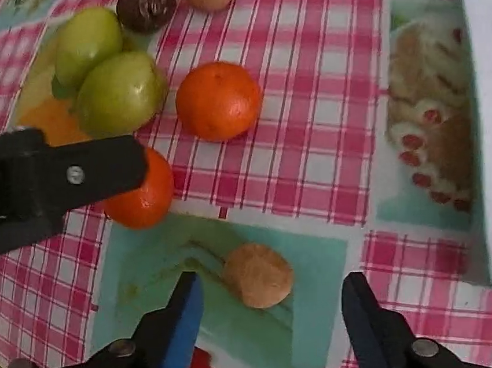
Q1. Looking at the picture, what's the actual width of the small brown kiwi?
A. 1.4cm B. 2.8cm C. 5.5cm
A1. B

